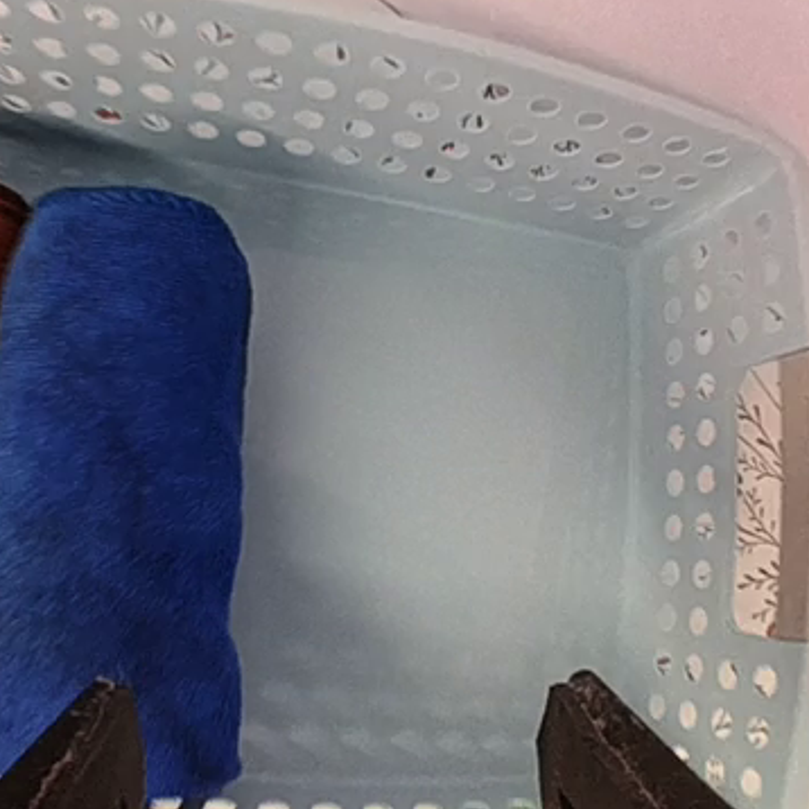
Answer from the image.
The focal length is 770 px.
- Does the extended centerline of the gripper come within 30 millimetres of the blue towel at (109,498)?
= No
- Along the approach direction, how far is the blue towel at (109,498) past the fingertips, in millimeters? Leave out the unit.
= 63
